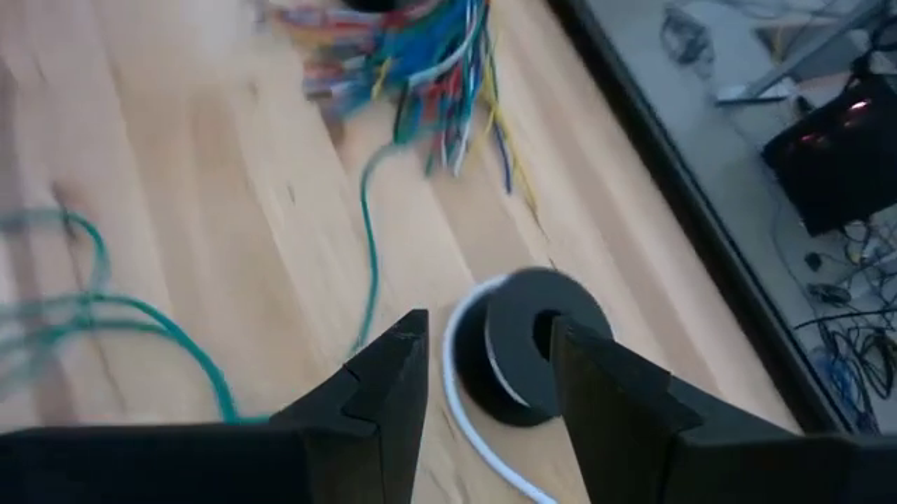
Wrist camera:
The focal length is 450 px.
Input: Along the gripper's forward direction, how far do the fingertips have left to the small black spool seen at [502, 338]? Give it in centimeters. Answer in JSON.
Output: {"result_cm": 6.8}
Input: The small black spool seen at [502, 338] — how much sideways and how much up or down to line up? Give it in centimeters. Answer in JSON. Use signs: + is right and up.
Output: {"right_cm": 1.1, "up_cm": -4.3}
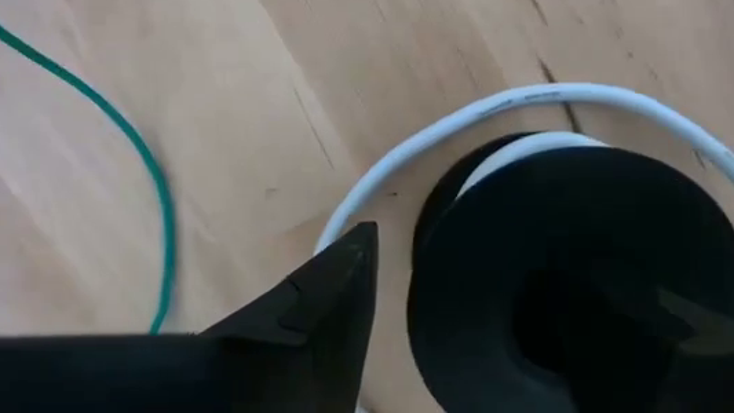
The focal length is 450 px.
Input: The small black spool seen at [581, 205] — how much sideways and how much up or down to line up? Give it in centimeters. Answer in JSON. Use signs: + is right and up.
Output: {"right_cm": 2.0, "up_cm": 2.0}
